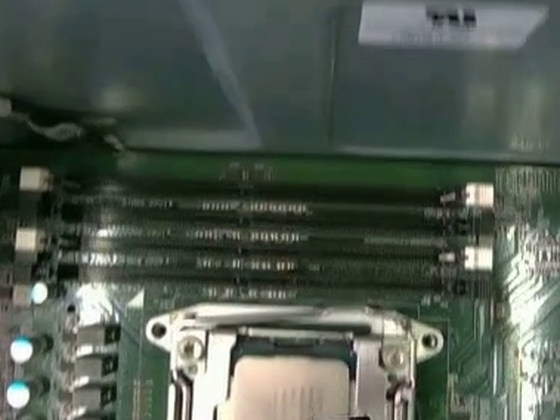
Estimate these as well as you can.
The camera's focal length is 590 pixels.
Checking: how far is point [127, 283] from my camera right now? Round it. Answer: Maybe 8 in.
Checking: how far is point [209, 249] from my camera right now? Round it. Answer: Maybe 8 in.
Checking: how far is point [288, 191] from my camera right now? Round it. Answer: Maybe 8 in.
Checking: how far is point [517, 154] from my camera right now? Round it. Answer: Maybe 8 in.
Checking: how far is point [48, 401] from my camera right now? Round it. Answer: Maybe 8 in.
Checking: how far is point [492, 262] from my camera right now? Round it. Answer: Maybe 8 in.
